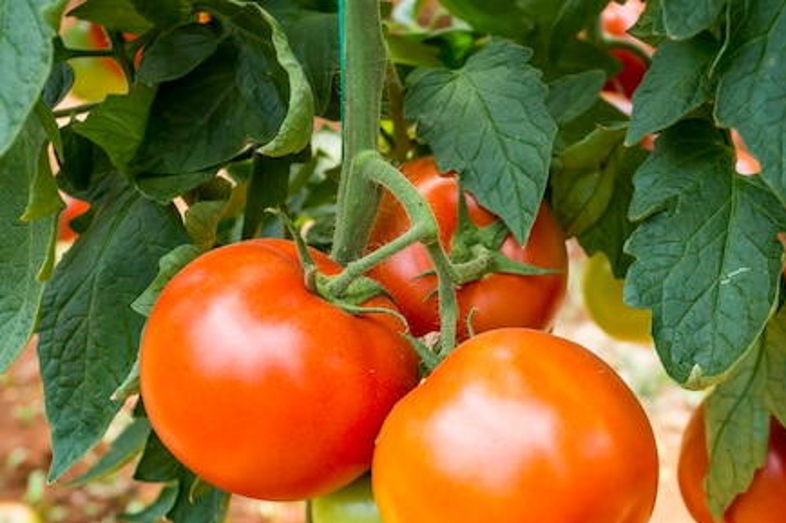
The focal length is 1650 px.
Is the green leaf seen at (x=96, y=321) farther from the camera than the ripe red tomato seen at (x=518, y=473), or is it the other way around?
The green leaf is more distant.
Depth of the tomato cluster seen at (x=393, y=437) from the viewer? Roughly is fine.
I'd say 17 inches.
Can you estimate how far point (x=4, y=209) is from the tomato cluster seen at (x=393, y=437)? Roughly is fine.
The distance is about 5 inches.
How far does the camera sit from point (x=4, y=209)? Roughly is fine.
19 inches from the camera.
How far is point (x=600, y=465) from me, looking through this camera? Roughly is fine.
Somewhere near 17 inches.
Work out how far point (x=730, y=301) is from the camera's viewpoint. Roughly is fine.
Close to 18 inches.
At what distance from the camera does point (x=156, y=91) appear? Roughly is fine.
Depth: 20 inches.
